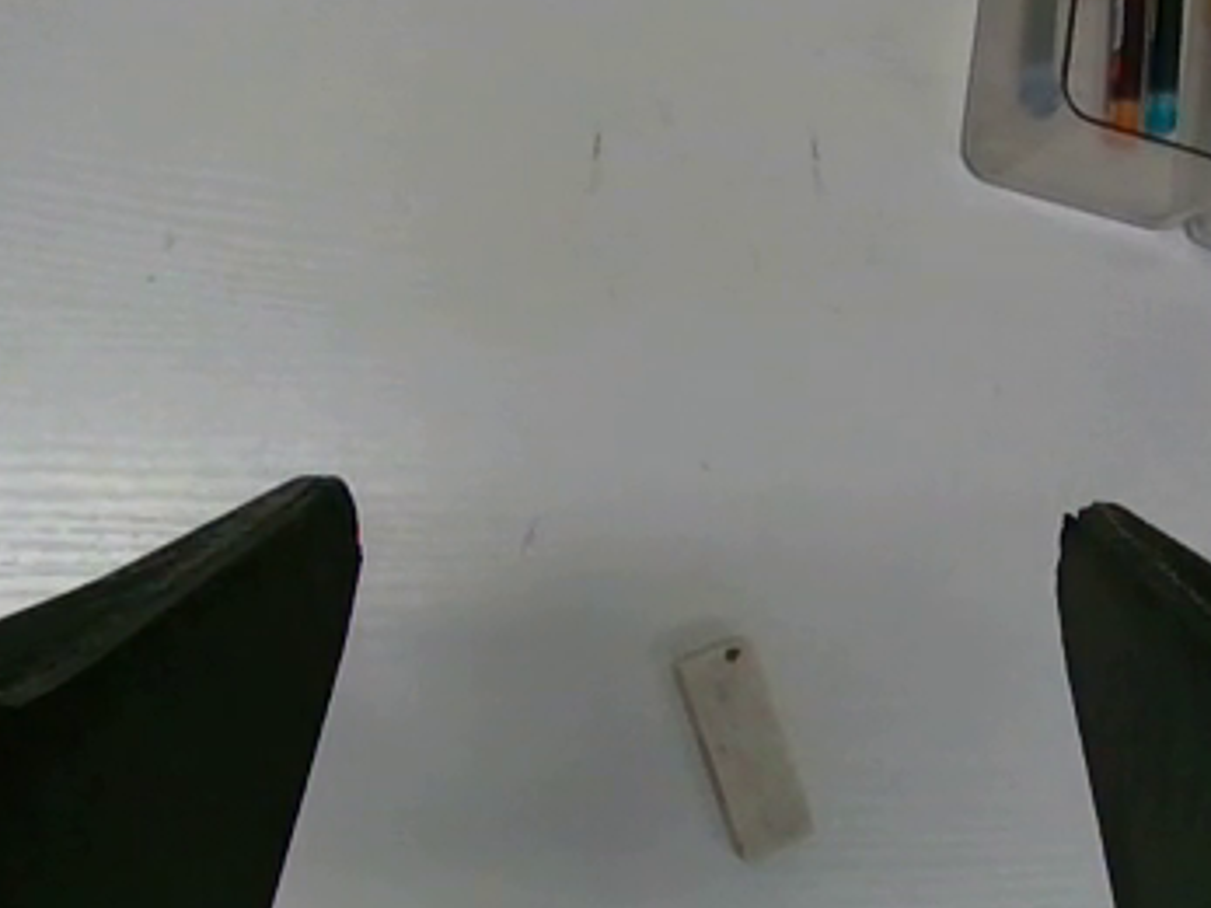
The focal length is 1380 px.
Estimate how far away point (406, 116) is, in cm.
36.0
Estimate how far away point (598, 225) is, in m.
0.372
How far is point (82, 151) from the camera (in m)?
0.333
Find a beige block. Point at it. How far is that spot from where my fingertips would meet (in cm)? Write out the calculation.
Where the fingertips would meet: pixel (698, 522), depth ≈ 14.9 cm
Beige block: pixel (745, 745), depth ≈ 35.5 cm
Ahead = object depth − fingertip depth = 35.5 − 14.9 = 20.6 cm
Right of the fingertips ≈ 0.4 cm
Down from the fingertips ≈ 8.1 cm
Straight-line distance = √(ahead² + right² + down²) = √(20.6² + 0.4² + 8.1²) = 22.1 cm
